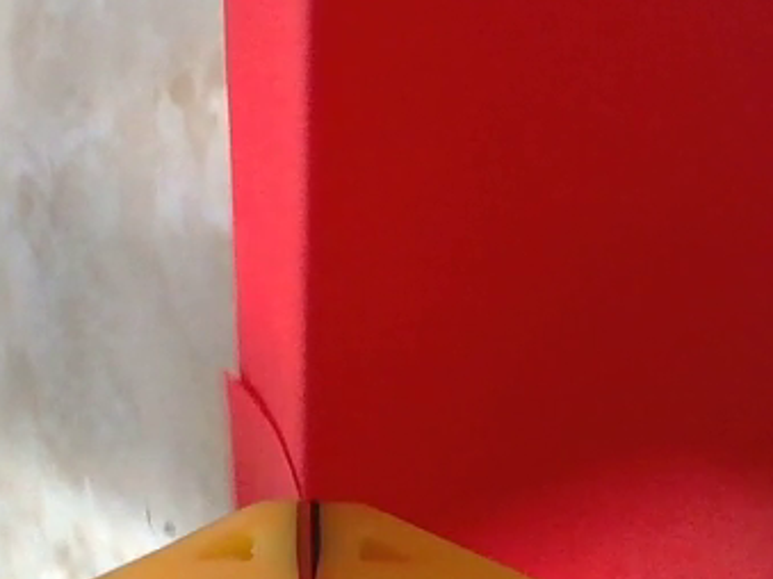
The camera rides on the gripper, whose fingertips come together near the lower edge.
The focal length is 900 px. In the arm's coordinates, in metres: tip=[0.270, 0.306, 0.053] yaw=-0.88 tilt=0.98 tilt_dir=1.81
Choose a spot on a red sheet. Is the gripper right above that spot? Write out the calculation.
Red sheet: pixel (600, 112)
Spot straight below the gripper: (455, 501)
Offset right in the picture ≈ 0.014 m
Offset up in the picture ≈ 0.045 m
Picture right, in the arm's axes = (cos(yaw), sin(yaw)) = (cos(-0.88), sin(-0.88)) = (0.637, -0.771)
Picture up, in the arm's axes = (-sin(yaw), cos(yaw)) = (0.771, 0.637)
Move = offset right × picture right + offset up × picture up = 0.014 × (0.637, -0.771) + 0.045 × (0.771, 0.637) = (0.044, 0.018) m
Target = tip + move = (0.270, 0.306) + (0.044, 0.018) = (0.314, 0.324) m
Length of the move = √(0.044² + 0.018²) = 0.048 m
Lined up (within 0.02 m)? 0.048 ≥ 0.02, so no
